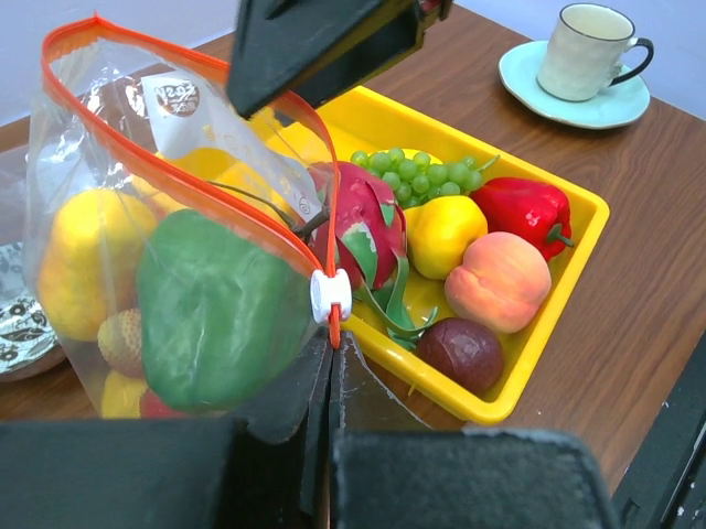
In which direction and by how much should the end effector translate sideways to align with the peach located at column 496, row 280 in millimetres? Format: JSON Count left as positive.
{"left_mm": -112}

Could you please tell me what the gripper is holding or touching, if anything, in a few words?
The drawstring of the clear bag

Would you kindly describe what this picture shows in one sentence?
A robot gripper is at the orange drawstring of a clear bag filled with fruit and vegetables, beside a yellow tray of produce and a cup on a saucer on a wooden table.

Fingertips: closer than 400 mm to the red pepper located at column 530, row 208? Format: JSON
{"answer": true}

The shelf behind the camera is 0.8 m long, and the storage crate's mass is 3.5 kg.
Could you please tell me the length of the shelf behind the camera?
0.8 m

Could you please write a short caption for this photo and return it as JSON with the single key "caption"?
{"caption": "A clear bag and a yellow tray of colorful produce on a wooden table"}

